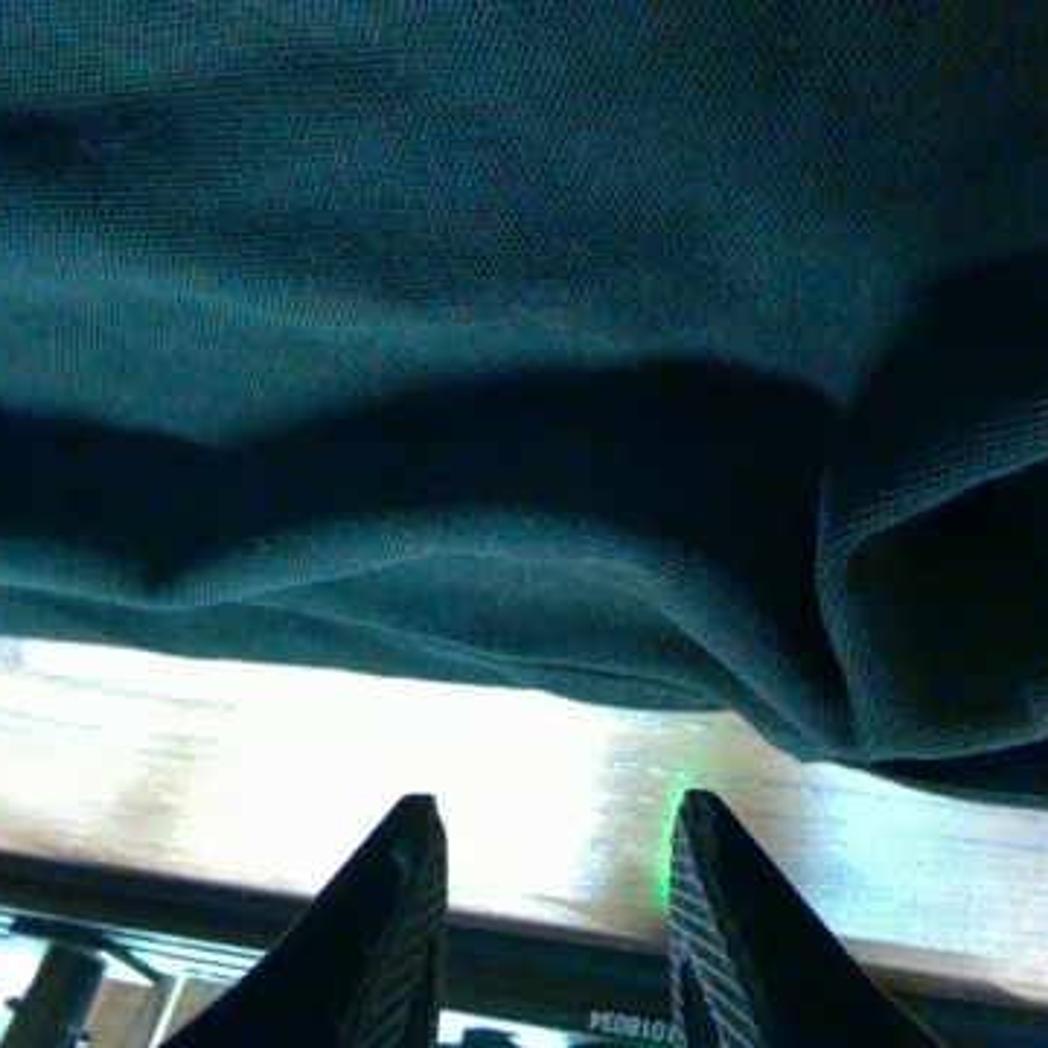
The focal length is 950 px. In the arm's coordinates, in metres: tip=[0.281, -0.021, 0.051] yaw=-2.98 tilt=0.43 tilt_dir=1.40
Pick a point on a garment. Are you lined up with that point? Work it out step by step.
Garment: at (572, 350)
Where the gripper would land: (611, 526)
Gap right in the picture ~ -0.008 m
Gap up in the picture ~ 0.013 m
Picture right, in the arm's axes = (cos(yaw), sin(yaw)) = (cos(-2.98), sin(-2.98)) = (-0.987, -0.161)
Picture up, in the arm's axes = (-sin(yaw), cos(yaw)) = (0.161, -0.987)
Move = gap right * picture right + gap up * picture up = -0.008 * (-0.987, -0.161) + 0.013 * (0.161, -0.987) = (0.010, -0.012) m
Target = tip + move = (0.281, -0.021) + (0.010, -0.012) = (0.291, -0.033) m
Distance to move = sqrt(0.010**2 + (-0.012)**2) = 0.016 m
Lined up (within 0.02 m)? 0.016 < 0.02, so yes
